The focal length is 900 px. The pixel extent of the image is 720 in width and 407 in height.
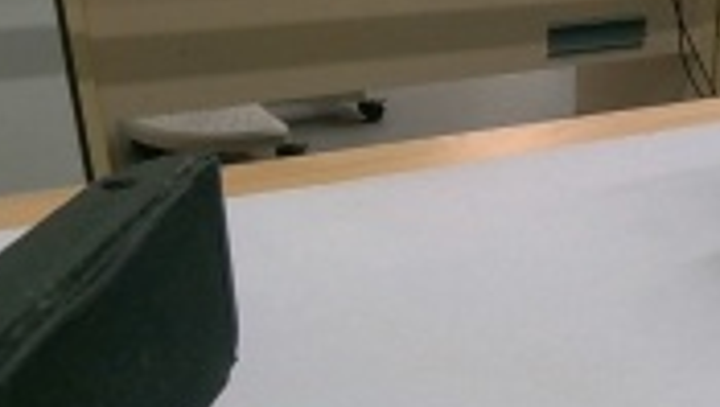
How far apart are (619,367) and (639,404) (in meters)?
0.022

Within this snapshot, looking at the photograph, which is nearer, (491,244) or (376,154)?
(491,244)

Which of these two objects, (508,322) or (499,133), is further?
(499,133)

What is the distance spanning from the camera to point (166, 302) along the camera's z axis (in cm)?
8.4

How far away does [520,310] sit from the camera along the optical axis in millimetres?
361

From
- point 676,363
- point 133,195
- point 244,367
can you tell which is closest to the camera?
point 133,195

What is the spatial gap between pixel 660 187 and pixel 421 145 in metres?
0.168

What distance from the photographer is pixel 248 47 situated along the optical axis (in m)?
1.518

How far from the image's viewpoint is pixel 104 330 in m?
0.075

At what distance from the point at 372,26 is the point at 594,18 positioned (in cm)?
42.6

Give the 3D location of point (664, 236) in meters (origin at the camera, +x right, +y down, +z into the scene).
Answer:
(0.144, 0.016, 0.409)

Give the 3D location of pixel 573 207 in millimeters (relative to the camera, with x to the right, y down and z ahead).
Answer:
(108, 2, 443)

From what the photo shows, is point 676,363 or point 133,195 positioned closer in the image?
point 133,195

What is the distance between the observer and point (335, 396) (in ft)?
1.059

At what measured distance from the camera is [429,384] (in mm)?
324

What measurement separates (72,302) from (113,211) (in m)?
0.014

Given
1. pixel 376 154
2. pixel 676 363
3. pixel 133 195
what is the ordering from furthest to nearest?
pixel 376 154, pixel 676 363, pixel 133 195

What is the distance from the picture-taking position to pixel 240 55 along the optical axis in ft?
4.993

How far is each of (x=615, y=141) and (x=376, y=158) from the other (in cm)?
14.7

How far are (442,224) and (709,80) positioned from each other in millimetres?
1475

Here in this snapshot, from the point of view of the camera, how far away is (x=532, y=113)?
223.2 cm

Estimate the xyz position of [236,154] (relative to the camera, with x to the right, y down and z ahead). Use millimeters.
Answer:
(-262, -113, 2071)

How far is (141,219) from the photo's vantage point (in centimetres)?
8.3
